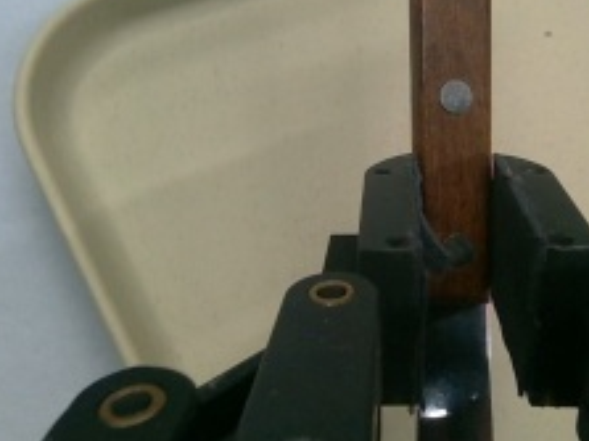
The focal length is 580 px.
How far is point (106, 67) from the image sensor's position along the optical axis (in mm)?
149

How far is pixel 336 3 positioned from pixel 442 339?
0.351ft

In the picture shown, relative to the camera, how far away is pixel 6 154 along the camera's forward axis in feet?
0.48

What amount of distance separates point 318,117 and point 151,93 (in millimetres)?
42

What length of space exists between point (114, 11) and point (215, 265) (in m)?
0.07

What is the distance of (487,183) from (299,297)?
0.139 feet

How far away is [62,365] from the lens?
0.13 m

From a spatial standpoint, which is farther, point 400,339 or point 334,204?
point 334,204

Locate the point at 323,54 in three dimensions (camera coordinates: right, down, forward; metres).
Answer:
(0.008, -0.046, 0.158)

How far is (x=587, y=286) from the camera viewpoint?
7.2 centimetres

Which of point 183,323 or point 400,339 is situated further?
point 183,323

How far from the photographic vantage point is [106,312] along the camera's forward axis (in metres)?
0.12

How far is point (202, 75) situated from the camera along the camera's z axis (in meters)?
0.15

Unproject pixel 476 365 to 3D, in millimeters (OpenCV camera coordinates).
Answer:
(31, 25, 94)

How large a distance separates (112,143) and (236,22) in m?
0.05

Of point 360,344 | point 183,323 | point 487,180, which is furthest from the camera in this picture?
point 183,323

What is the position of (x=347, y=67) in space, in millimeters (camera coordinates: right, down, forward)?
(15, -42, 158)

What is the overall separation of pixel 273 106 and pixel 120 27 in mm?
41

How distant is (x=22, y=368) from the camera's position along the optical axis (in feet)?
0.44

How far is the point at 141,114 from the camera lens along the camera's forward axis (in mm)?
148

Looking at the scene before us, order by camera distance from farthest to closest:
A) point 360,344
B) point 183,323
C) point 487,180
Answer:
point 183,323, point 487,180, point 360,344

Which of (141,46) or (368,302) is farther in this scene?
(141,46)

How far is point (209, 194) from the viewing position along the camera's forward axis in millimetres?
144
